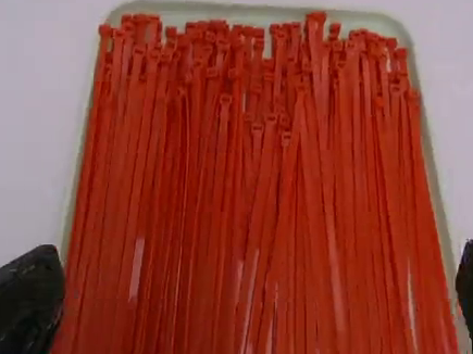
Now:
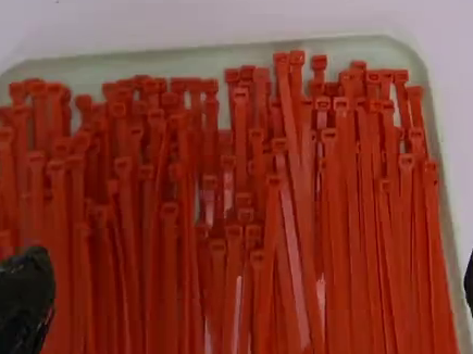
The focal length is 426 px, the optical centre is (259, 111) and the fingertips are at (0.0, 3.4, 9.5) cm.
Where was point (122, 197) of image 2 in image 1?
[194, 85]
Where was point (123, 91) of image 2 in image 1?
[200, 26]
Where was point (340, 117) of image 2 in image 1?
[349, 55]
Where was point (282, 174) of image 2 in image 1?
[307, 85]
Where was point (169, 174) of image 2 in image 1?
[228, 75]
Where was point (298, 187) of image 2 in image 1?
[318, 94]
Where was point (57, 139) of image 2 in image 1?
[153, 44]
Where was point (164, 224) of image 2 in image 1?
[221, 107]
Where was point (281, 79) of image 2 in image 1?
[309, 28]
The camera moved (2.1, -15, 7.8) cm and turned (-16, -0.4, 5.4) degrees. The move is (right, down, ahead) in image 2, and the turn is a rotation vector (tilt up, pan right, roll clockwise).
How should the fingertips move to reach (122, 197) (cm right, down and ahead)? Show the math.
Same point in image 1: (194, 85)
Lens distortion: small
Corrected for the turn = (194, 85) rotated by (16, 0.4, -5.4) degrees = (185, -33)
Parallax in y = -33 - 197 = -230 px
Pixels from centre = -33 - 111 = -144 px
Depth = (focal length * move down - pixels from centre * move ahead) / parallax = (426 * (-15) - (-144) * 7.8) / (-230) = (-6390 - (-1123.2)) / (-230) = -5266.8 / (-230) = 22.9 cm
Right of the camera = (x - centre x) * depth / focal length = (122 - 259) * 22.9 / 426 = -7.4 cm
Down from the camera = (y - centre y) * depth / focal length = (197 - 111) * 22.9 / 426 = 4.6 cm
Offset = (right, down, depth) - fingertips = (-7.4, 4.6, 22.9) - (0.0, 3.4, 9.5) = (-7.4, 1.2, 13.4) cm
Between the fingers? no
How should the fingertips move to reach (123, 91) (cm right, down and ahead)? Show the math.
Same point in image 1: (200, 26)
Lens distortion: small
Corrected for the turn = (200, 26) rotated by (16, 0.4, -5.4) degrees = (183, -102)
Parallax in y = -102 - 91 = -193 px
Pixels from centre = -102 - 111 = -213 px
Depth = (focal length * move down - pixels from centre * move ahead) / parallax = (426 * (-15) - (-213) * 7.8) / (-193) = (-6390 - (-1661.4)) / (-193) = -4728.6 / (-193) = 24.5 cm
Right of the camera = (x - centre x) * depth / focal length = (123 - 259) * 24.5 / 426 = -7.8 cm
Down from the camera = (y - centre y) * depth / focal length = (91 - 111) * 24.5 / 426 = -1.2 cm
Offset = (right, down, depth) - fingertips = (-7.8, -1.2, 24.5) - (0.0, 3.4, 9.5) = (-7.8, -4.6, 15.0) cm
Between the fingers? no
